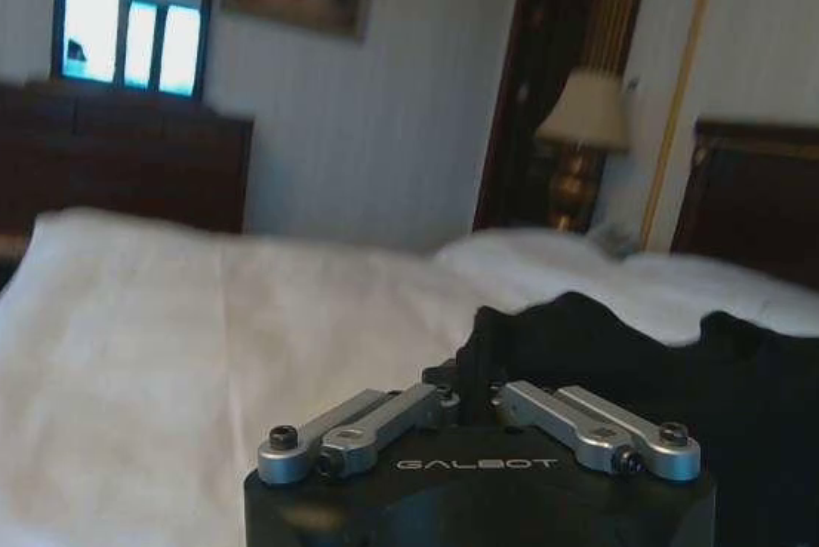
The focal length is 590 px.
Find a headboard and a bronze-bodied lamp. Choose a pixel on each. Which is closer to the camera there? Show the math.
Headboard: at (791, 203), depth ≈ 193.7 cm
Bronze-bodied lamp: at (588, 122), depth ≈ 249.4 cm
Depths: 193.7 < 249.4
Closer: headboard
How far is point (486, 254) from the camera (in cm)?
165.7
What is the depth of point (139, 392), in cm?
67.9
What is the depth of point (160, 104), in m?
2.653
